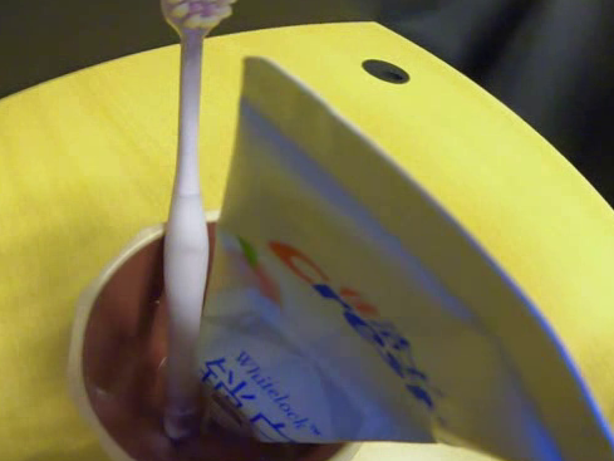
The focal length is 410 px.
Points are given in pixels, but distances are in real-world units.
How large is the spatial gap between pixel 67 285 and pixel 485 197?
0.284 m

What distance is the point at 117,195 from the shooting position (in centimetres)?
22.5

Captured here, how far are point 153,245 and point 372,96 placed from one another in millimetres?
296

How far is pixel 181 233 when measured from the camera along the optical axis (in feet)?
0.293

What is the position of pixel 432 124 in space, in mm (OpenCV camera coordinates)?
(108, -103, 321)

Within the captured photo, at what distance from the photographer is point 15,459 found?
12.2cm

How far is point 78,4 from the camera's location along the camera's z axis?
9.20 inches

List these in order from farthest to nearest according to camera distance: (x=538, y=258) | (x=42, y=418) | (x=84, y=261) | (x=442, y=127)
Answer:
1. (x=442, y=127)
2. (x=538, y=258)
3. (x=84, y=261)
4. (x=42, y=418)

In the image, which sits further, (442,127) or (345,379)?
(442,127)

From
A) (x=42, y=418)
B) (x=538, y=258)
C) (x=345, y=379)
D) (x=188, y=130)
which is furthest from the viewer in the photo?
(x=538, y=258)

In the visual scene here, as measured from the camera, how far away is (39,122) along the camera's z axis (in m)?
0.250

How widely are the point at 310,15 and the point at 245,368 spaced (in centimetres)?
48.4

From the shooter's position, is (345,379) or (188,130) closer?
(345,379)

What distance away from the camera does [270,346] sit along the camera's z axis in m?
0.062

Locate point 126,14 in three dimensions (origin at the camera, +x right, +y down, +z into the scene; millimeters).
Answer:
(-140, -221, 277)

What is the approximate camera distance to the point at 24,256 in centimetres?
18.6

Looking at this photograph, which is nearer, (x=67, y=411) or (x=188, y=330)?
(x=188, y=330)

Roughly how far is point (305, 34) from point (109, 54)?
0.214m

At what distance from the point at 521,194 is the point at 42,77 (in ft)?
1.356

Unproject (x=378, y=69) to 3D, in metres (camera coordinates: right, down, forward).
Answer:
(0.078, -0.186, 0.377)

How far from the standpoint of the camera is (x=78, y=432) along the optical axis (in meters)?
0.141

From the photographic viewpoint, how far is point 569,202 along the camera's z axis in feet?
1.021

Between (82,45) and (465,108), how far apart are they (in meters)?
0.350
